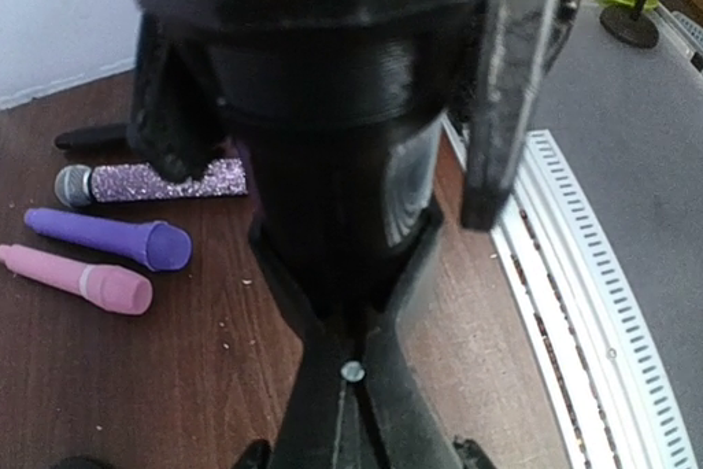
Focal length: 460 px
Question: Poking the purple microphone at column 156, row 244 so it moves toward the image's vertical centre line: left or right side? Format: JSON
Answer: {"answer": "left"}

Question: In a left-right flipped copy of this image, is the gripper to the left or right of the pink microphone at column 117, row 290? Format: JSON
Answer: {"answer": "left"}

